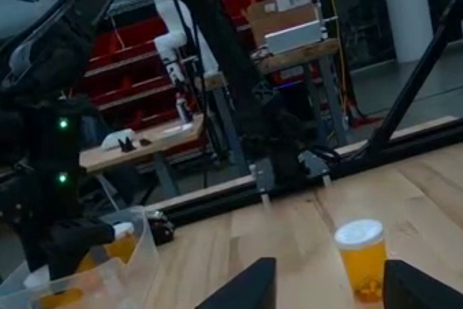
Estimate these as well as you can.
the white cap located at (x=359, y=234) offset from gripper (L/R) = right: 4 cm
fingertip plane to the white cap located at (x=359, y=234) = 27 cm
